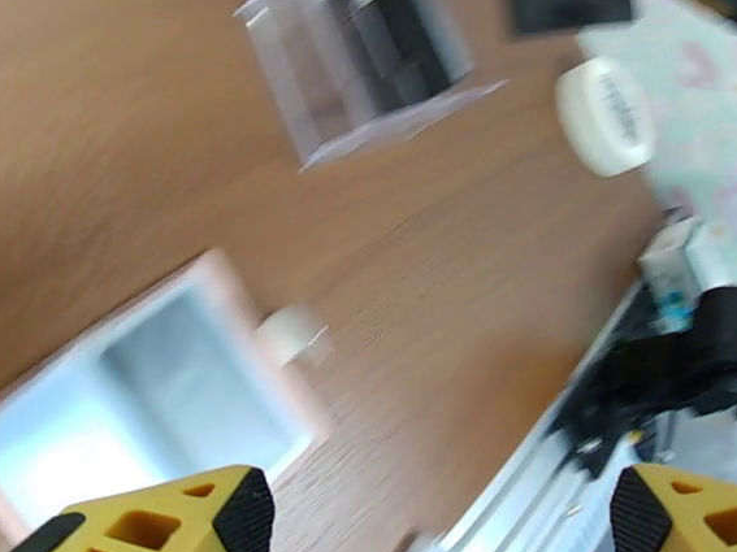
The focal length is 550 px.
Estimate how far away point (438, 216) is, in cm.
34.6
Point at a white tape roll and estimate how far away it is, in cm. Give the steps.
Position in the image: (603, 114)
Opposite edges: (579, 64), (632, 169)
Span in the image = sqrt((632 - 579)^2 + (169 - 64)^2) = 118 px
True span ≈ 11.3 cm
Distance = focal length * true span / span in the image = 550 * 11.3 / 118 = 52.7 cm
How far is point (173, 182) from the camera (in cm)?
23.1
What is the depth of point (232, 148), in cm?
25.8
